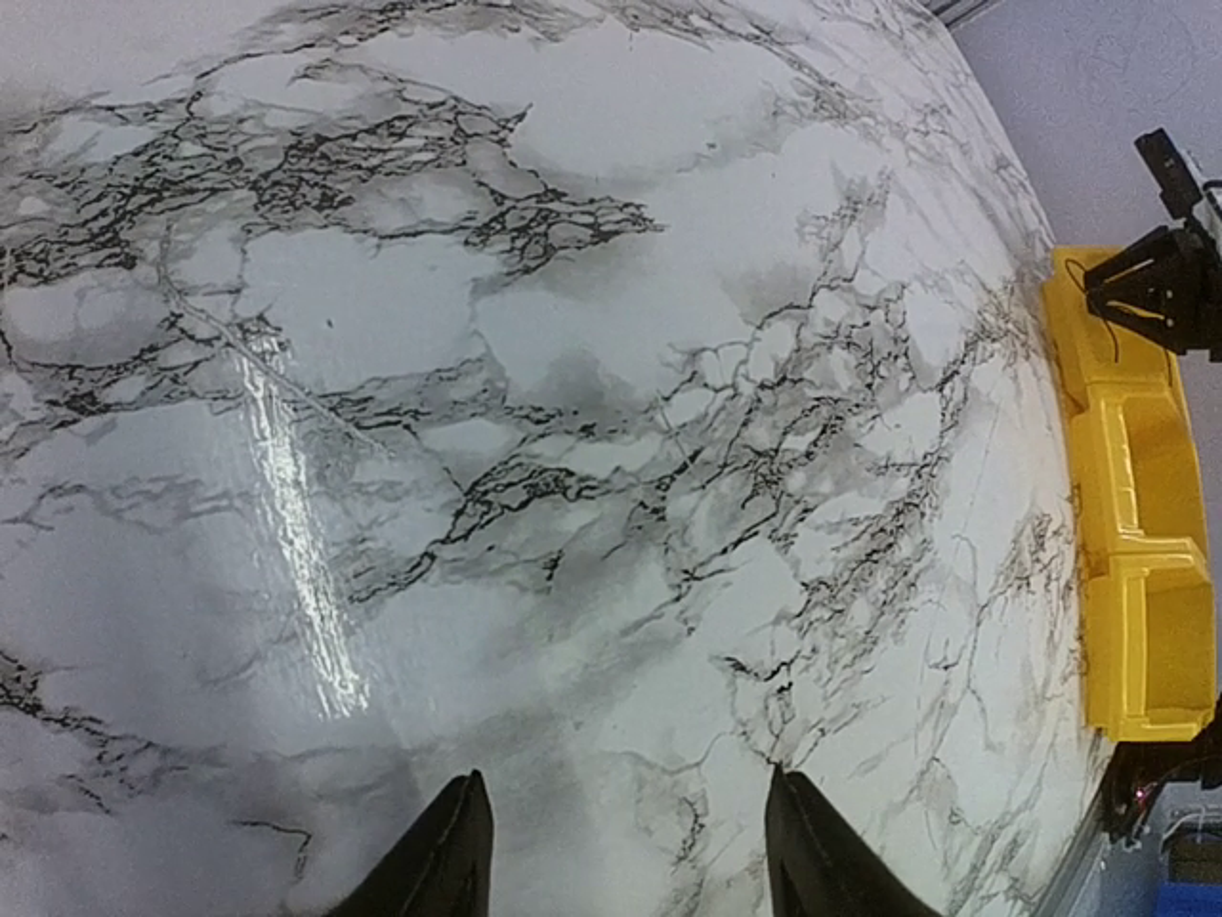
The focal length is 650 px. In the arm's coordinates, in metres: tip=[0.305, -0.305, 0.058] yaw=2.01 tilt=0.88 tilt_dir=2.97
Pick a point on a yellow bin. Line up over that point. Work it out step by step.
Yellow bin: pixel (1152, 554)
Where the gripper would land: (503, 757)
Error right in the image ≈ 0.404 m
Error up in the image ≈ 0.051 m
Image right, in the arm's axes = (cos(yaw), sin(yaw)) = (cos(2.01), sin(2.01)) = (-0.425, 0.905)
Image up, in the arm's axes = (-sin(yaw), cos(yaw)) = (-0.905, -0.425)
Move = error right × image right + error up × image up = 0.404 × (-0.425, 0.905) + 0.051 × (-0.905, -0.425) = (-0.218, 0.344) m
New position = tip + move = (0.305, -0.305) + (-0.218, 0.344) = (0.087, 0.039) m
Distance to move = √((-0.218)² + 0.344²) = 0.407 m
Lined up already (within 0.02 m)? 0.407 ≥ 0.02, so no
